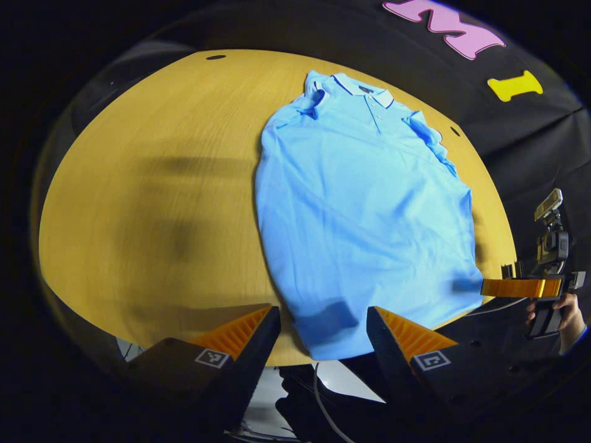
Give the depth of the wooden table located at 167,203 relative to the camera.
15.2 cm
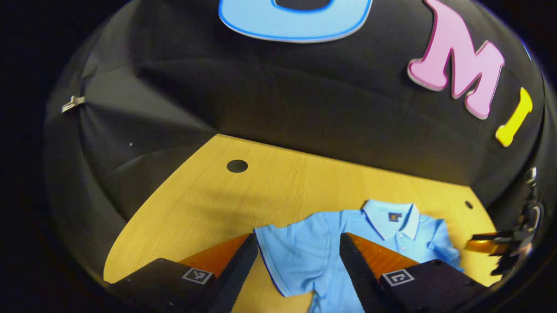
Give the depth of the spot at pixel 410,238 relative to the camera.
26.5 cm
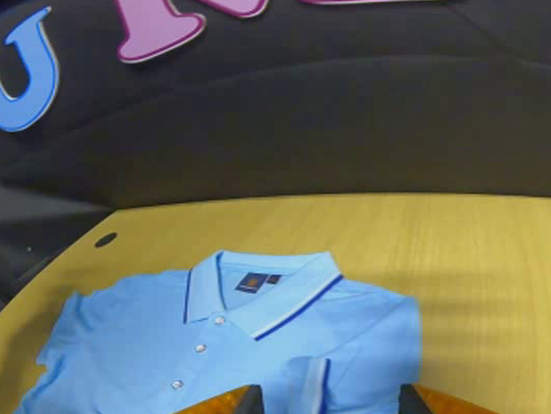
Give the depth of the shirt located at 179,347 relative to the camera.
25.7 cm
